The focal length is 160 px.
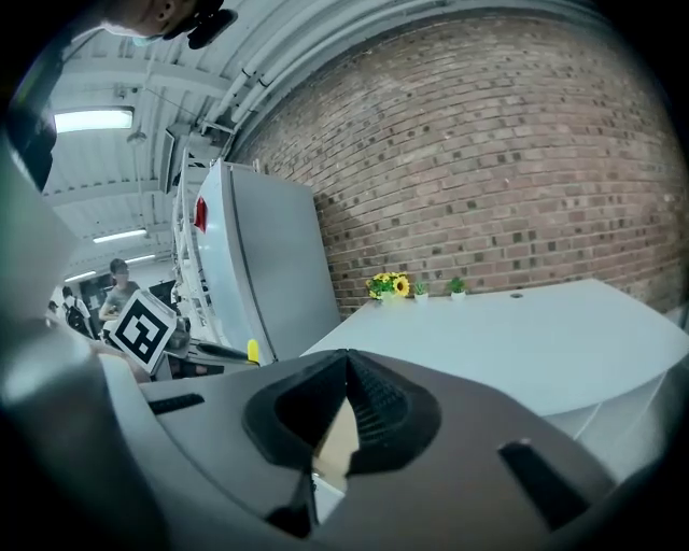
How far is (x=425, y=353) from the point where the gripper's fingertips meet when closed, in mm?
379

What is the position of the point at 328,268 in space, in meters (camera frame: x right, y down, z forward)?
(-0.112, -0.038, 1.047)

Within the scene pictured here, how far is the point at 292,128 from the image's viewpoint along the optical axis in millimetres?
950

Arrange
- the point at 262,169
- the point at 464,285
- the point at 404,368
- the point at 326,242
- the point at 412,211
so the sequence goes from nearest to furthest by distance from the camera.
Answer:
the point at 404,368
the point at 464,285
the point at 412,211
the point at 326,242
the point at 262,169

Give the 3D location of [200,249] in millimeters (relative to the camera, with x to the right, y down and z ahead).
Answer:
(-786, -136, 704)

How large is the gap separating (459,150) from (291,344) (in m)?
1.142

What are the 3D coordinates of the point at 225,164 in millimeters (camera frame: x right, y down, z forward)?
(-460, -421, 465)

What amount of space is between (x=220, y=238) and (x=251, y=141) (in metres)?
1.495

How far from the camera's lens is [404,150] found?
0.647 m

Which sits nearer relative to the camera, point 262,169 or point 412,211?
point 412,211

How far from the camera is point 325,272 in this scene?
942mm

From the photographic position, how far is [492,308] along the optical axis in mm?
466

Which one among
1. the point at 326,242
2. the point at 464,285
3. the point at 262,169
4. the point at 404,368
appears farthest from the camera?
the point at 262,169

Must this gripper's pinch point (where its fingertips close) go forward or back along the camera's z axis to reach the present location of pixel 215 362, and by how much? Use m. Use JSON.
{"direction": "forward", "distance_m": 0.050}

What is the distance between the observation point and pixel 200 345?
0.184 meters

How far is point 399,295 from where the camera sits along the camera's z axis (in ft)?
2.309

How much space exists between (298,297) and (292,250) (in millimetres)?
226

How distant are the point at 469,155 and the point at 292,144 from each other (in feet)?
3.719

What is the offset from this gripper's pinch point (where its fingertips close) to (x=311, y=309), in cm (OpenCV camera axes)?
(-16.8, 12.5, 69.8)

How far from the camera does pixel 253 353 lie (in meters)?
0.207

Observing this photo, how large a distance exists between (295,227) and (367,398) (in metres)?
0.803

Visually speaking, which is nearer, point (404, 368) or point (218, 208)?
point (404, 368)

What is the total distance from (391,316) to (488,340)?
0.370 metres

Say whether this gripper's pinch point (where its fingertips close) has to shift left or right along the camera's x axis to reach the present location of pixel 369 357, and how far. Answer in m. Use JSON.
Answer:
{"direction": "right", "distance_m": 0.022}

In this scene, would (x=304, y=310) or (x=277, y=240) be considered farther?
(x=304, y=310)

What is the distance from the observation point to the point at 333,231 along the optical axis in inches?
38.03

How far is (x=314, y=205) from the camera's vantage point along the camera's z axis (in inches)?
39.09
